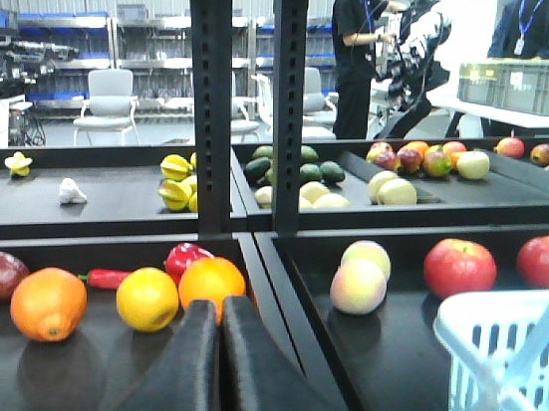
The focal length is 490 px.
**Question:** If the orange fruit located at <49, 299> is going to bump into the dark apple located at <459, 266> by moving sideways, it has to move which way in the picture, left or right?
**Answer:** right

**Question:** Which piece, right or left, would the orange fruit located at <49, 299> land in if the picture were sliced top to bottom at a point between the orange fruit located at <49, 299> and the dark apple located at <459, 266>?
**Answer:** left

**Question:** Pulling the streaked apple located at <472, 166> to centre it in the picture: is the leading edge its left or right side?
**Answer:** left

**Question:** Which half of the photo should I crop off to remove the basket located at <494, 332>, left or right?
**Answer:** right

